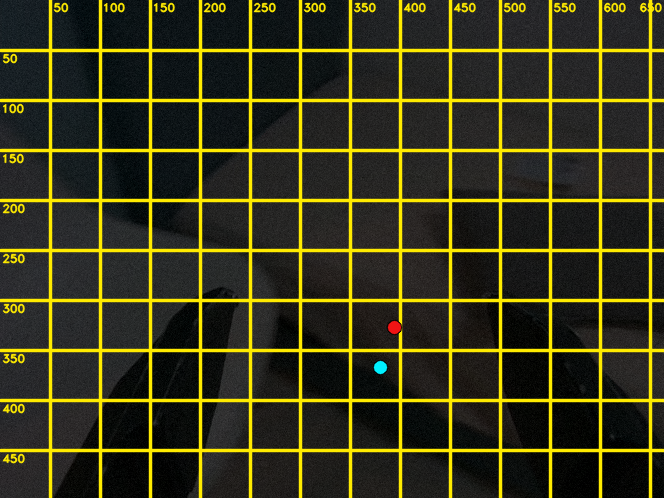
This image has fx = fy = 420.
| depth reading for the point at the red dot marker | 70.1cm |
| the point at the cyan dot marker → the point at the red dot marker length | 9.8cm |
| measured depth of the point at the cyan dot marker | 75.0cm |
